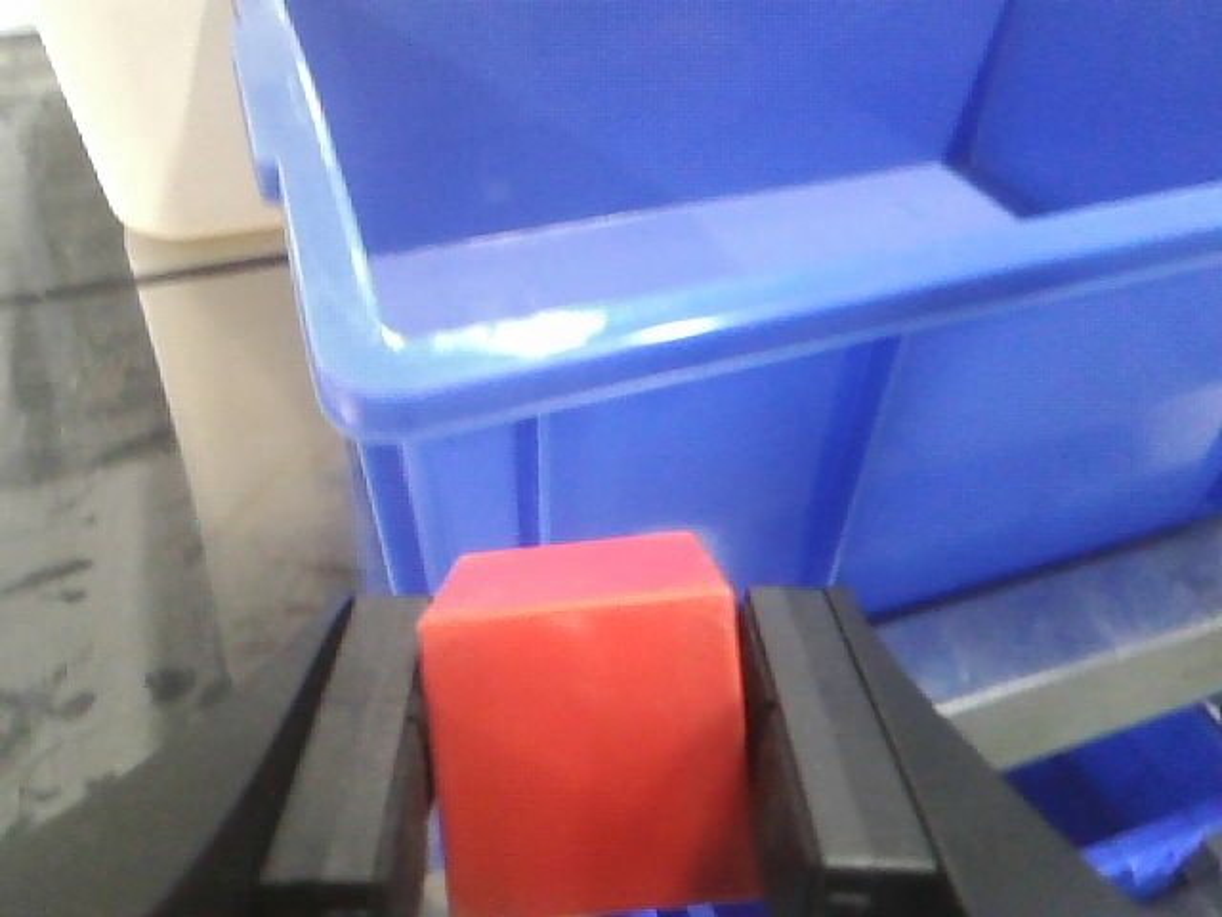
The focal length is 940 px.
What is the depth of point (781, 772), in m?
0.085
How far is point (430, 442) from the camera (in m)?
0.231
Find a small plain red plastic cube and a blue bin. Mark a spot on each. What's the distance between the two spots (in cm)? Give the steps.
Small plain red plastic cube: pixel (583, 682), depth ≈ 9.9 cm
Blue bin: pixel (837, 287), depth ≈ 23.1 cm
Gap in the image plane ≈ 8.6 cm
Depth gap = 23.1 − 9.9 = 13.2 cm
Straight-line distance = √(gap in the image plane² + depth gap²) = √(8.6² + 13.2²) = 15.8 cm
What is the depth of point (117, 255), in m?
0.552
